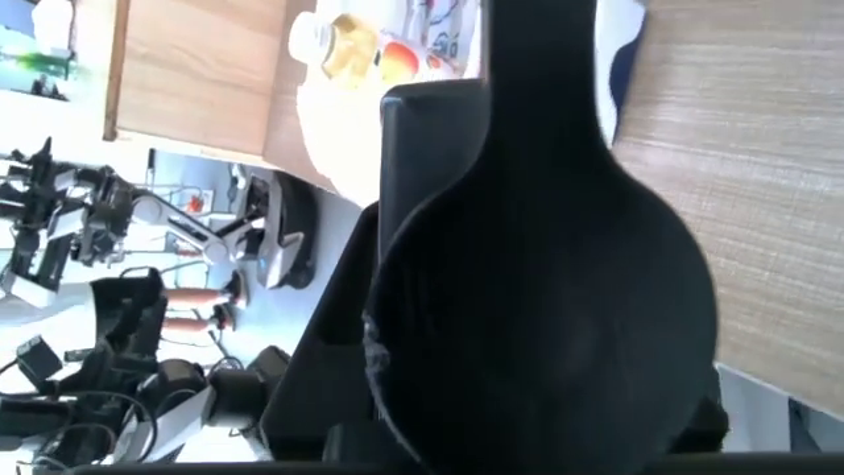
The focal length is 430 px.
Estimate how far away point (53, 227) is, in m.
1.410
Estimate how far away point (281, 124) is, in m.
0.813
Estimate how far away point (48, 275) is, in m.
1.417
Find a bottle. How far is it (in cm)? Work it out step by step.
Location: (364, 57)
Edge pixels: (359, 88), (383, 32)
Apparent span = sqrt((383 - 359)^2 + (88 - 32)^2) = 61 px
Physical span ≈ 5.2 cm
Depth = focal length * physical span / apparent span = 430 * 5.2 / 61 = 36.7 cm
